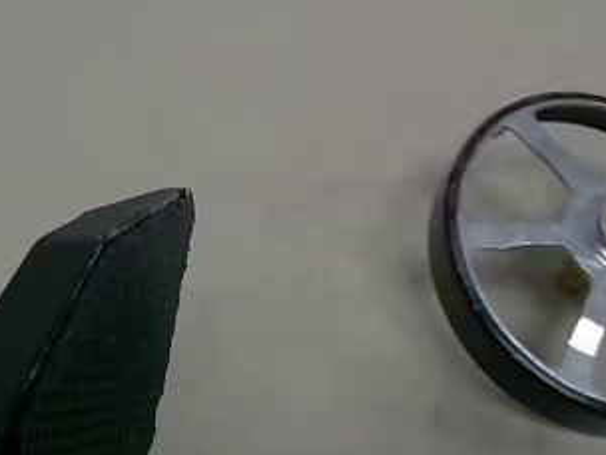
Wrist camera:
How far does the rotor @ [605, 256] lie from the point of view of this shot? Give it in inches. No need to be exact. 6 inches
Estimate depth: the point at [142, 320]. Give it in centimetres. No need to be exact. 9 centimetres
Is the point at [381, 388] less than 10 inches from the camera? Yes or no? Yes
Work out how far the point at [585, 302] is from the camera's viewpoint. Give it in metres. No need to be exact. 0.18 metres
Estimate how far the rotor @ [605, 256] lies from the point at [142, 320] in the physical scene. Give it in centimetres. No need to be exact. 11 centimetres
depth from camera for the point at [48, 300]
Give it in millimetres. 71 millimetres
